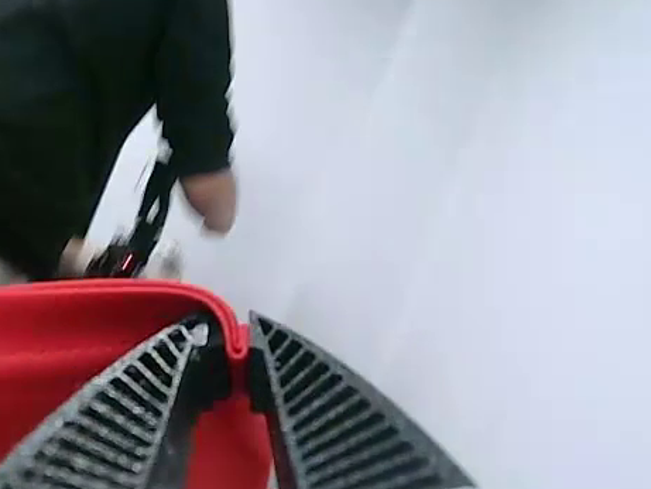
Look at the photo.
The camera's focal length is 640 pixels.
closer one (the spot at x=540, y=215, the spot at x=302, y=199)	the spot at x=540, y=215
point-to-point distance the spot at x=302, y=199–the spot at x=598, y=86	90.3 cm
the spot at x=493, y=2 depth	96.1 cm
